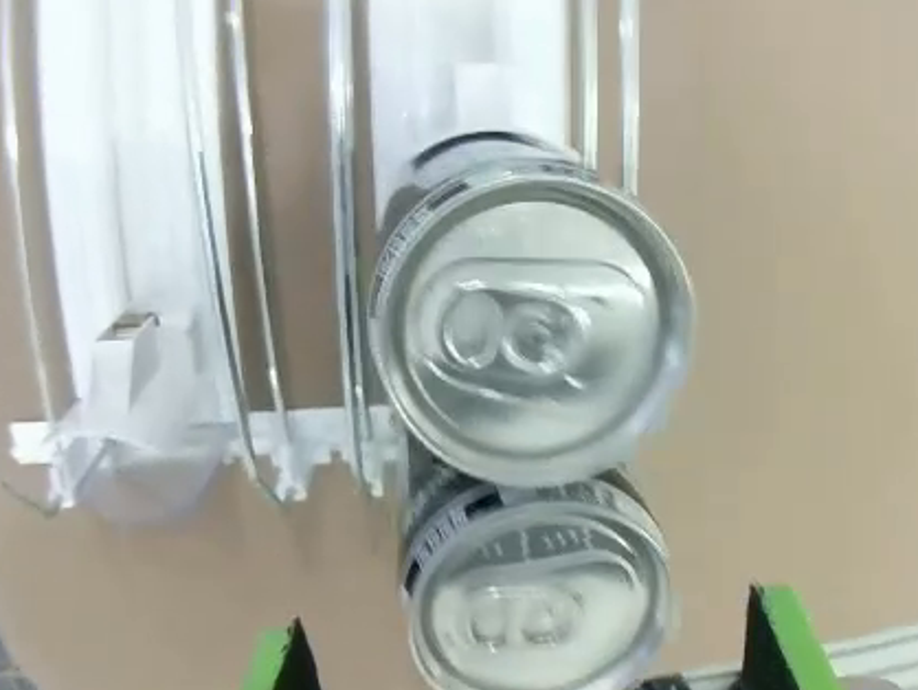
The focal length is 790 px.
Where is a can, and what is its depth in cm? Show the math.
Location: (530, 306)
Opposite edges: (375, 280), (688, 347)
Apparent size = √((688 − 375)² + (347 − 280)²) = 320 px
Actual size ≈ 5.4 cm
Distance = focal length × actual size ÷ apparent size = 790 × 5.4 ÷ 320 = 13.3 cm
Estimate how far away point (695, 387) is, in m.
0.30
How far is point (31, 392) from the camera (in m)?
0.27
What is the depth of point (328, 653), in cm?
32.7
